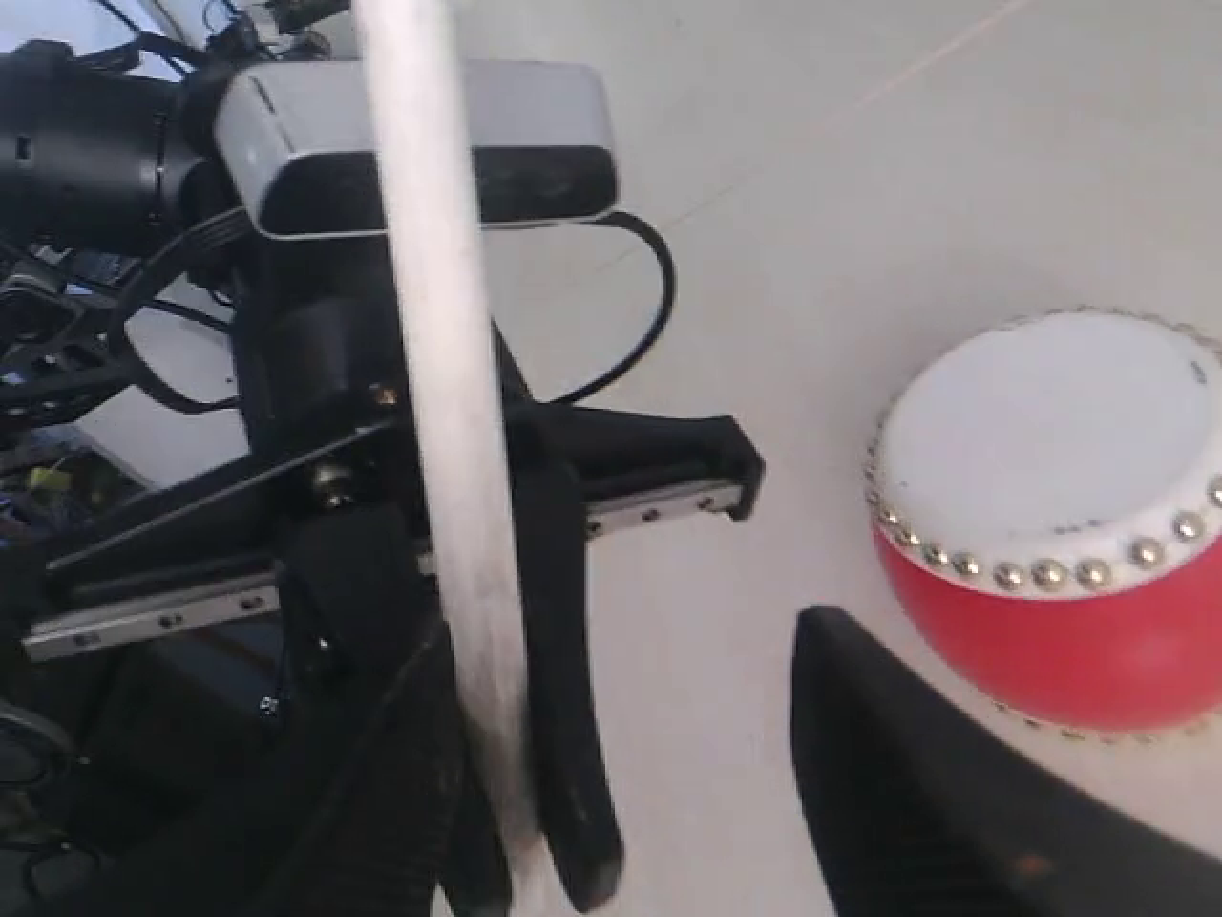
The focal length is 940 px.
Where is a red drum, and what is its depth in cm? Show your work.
Pixel: (1045, 467)
Edge pixels: (1044, 318), (1044, 719)
Size in pixels = 719 - 318 = 401 px
Physical size ~ 13.7 cm
Distance from the camera = focal length * physical size / size in pixels = 940 * 13.7 / 401 = 32.1 cm
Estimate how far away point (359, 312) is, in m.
0.21
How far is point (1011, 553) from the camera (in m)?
0.28
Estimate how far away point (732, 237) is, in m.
0.72
